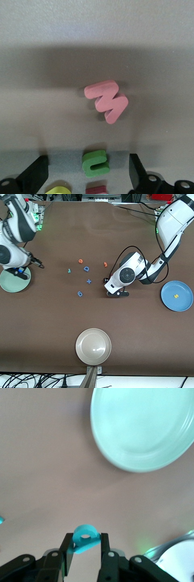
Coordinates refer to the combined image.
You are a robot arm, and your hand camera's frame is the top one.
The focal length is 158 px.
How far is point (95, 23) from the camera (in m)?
0.10
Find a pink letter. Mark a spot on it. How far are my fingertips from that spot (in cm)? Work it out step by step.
Where the fingertips would meet: pixel (88, 158), depth ≈ 16.4 cm
Pink letter: pixel (107, 101), depth ≈ 12.0 cm
Ahead = object depth - fingertip depth = 12.0 - 16.4 = -4.4 cm
Right of the fingertips ≈ 1.7 cm
Down from the fingertips ≈ -6.0 cm
Straight-line distance = √(ahead² + right² + down²) = √((-4.4)² + 1.7² + (-6.0)²) = 7.6 cm
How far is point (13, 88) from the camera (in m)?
0.12
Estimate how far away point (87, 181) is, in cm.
15.9
